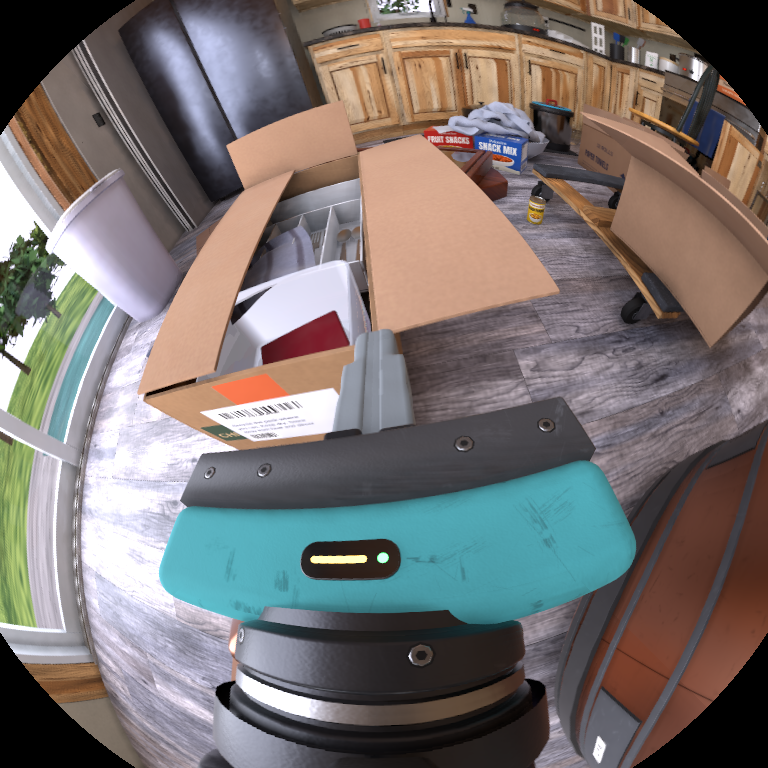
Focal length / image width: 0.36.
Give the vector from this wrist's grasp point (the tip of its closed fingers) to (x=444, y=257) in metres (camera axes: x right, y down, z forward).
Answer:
(0.051, -0.079, 0.047)

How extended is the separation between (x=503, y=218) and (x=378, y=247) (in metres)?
0.118

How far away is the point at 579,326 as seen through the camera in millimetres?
500

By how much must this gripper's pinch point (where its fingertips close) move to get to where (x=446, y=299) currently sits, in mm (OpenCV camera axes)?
(46, -37, 28)

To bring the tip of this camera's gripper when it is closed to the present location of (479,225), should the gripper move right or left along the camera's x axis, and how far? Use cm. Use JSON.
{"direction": "right", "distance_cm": 8.7}

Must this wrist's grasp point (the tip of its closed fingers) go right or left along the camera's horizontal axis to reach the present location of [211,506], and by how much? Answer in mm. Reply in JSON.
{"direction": "left", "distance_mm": 44}

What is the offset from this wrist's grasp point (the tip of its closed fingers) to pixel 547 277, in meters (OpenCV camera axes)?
(0.118, -0.054, 0.009)

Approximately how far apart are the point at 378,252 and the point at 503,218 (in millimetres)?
119

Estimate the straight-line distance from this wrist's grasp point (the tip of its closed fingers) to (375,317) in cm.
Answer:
5.6

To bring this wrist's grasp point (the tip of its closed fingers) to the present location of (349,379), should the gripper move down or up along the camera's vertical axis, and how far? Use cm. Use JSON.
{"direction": "down", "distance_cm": 1.9}

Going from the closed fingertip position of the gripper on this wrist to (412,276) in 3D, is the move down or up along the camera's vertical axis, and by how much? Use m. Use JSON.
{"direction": "up", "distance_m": 0.061}

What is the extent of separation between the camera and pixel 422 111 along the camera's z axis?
1.216 metres

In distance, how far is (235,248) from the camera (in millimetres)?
296

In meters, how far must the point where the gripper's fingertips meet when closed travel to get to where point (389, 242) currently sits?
0.133

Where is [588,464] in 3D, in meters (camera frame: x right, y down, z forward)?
(0.043, 0.017, 0.045)

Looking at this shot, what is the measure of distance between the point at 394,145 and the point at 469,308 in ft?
1.499

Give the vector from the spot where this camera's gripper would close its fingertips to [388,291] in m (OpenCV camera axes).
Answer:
(0.007, -0.049, 0.048)

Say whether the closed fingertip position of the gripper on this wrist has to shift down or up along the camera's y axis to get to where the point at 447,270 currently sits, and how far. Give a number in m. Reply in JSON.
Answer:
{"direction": "up", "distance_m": 0.064}

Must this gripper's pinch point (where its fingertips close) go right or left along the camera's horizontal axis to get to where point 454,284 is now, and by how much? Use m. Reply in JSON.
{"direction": "right", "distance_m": 0.053}

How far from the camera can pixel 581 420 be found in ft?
1.360
